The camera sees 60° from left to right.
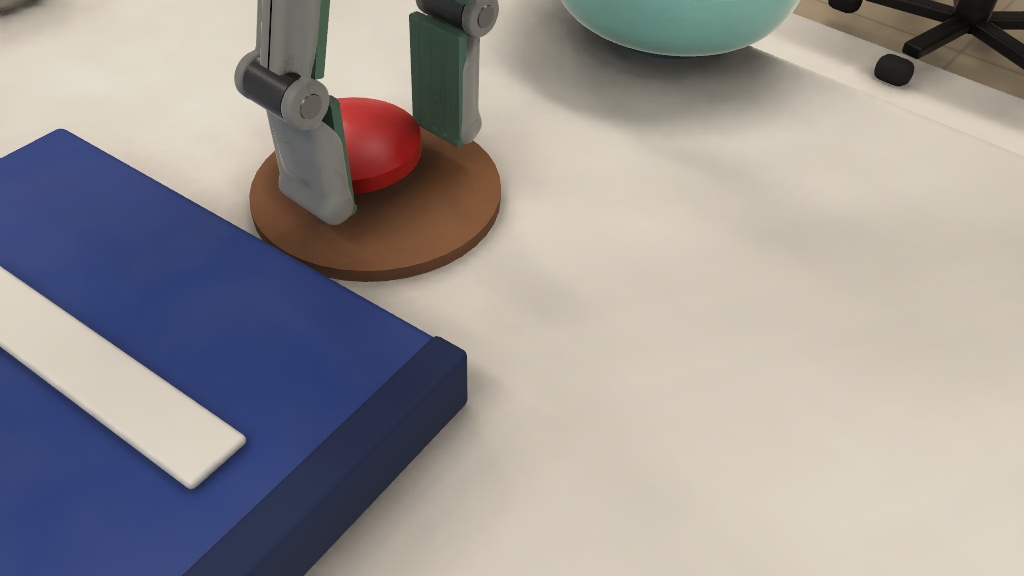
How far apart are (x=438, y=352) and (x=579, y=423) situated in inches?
1.83

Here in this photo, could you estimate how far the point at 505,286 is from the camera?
0.958ft

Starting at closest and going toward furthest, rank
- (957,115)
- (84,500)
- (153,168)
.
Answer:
1. (84,500)
2. (153,168)
3. (957,115)

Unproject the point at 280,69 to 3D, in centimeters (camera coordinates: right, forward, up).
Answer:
(-6.5, 24.8, 6.1)

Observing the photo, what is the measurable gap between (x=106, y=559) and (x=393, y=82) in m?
0.239

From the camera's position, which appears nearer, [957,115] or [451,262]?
[451,262]

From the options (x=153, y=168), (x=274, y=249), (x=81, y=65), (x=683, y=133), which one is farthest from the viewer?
(x=81, y=65)

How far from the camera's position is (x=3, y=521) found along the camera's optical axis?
20.1 centimetres

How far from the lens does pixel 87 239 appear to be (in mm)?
270

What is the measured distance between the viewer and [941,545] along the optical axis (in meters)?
0.229

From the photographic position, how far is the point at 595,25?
37.6 centimetres

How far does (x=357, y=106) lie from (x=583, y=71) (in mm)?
113

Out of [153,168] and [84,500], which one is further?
[153,168]

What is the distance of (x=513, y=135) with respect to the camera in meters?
0.353

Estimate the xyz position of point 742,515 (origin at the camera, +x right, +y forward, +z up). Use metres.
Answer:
(0.061, 0.233, -0.060)

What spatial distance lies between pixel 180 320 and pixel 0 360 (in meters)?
0.046

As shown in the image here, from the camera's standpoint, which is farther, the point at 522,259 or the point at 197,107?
the point at 197,107

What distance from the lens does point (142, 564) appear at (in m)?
0.195

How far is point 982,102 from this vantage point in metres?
1.676

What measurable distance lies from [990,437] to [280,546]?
0.649 feet

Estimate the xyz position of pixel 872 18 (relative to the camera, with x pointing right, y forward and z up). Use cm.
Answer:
(81.5, 199.8, 60.9)

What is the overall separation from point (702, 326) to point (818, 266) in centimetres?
5.3

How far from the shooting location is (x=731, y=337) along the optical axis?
27.9 centimetres
